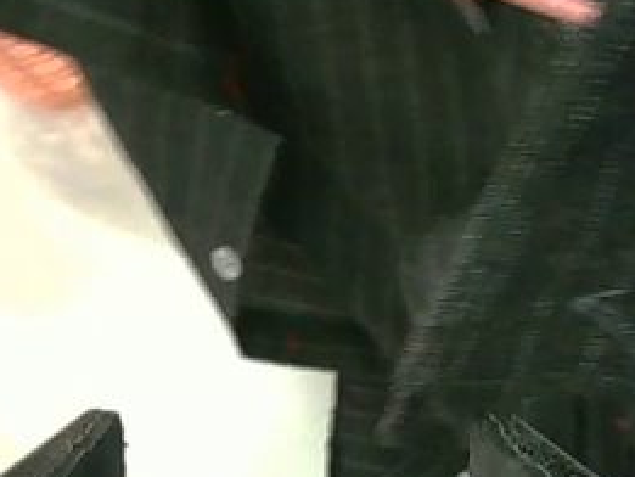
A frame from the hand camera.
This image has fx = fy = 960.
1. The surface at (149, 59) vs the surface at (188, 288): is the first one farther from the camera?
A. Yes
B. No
B. No
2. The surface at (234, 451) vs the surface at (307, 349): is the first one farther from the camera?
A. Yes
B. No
A. Yes
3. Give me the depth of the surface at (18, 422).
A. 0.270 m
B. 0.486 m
B. 0.486 m
